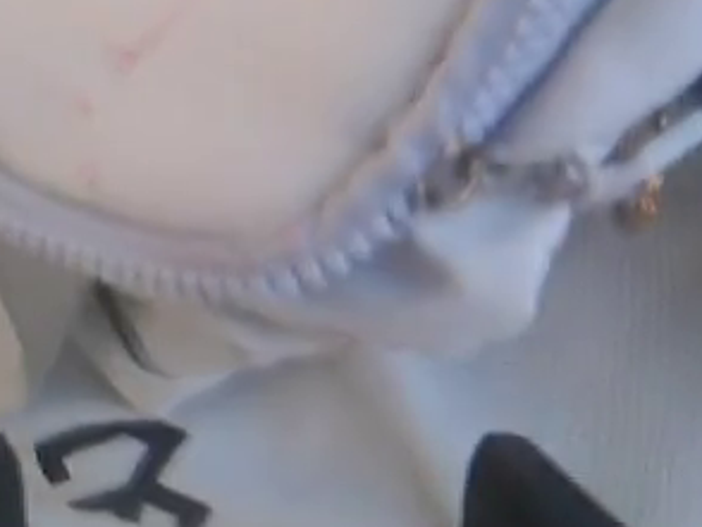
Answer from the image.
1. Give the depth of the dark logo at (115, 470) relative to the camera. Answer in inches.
10.1
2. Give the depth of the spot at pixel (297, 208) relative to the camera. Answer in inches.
5.6
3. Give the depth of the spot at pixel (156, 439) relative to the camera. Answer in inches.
9.9
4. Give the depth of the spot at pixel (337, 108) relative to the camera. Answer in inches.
5.5
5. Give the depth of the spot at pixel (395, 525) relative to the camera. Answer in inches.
9.4
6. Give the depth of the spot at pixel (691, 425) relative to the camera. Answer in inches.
9.0
